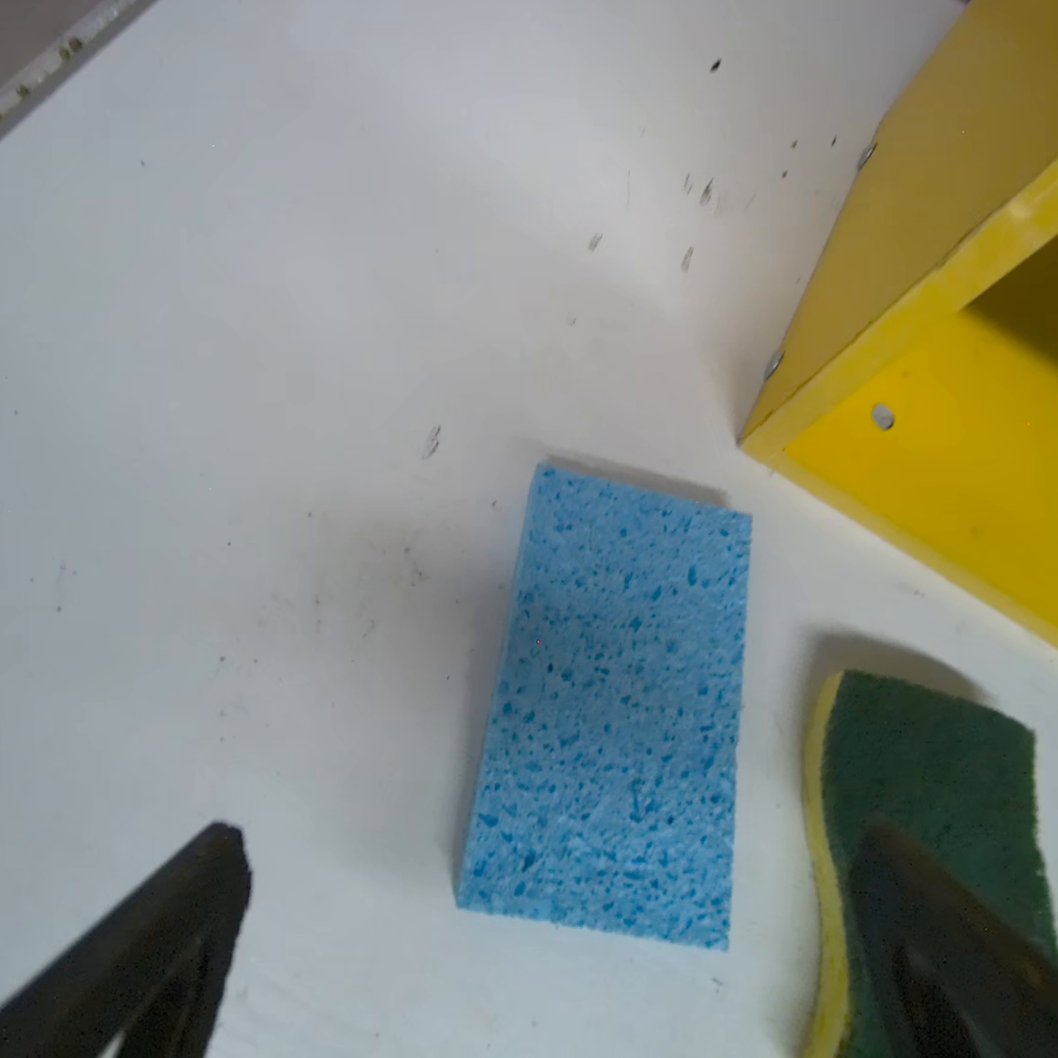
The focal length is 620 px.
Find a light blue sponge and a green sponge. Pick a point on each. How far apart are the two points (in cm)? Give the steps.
Light blue sponge: at (606, 790), depth ≈ 17.8 cm
Green sponge: at (923, 759), depth ≈ 18.9 cm
Difference in the image plane ≈ 9.8 cm
Depth difference = 18.9 - 17.8 = 1.1 cm
Straight-line distance = √(difference in the image plane² + depth difference²) = √(9.8² + 1.1²) = 9.9 cm
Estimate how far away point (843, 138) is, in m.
0.295
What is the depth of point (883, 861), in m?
0.088
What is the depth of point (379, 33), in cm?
26.7
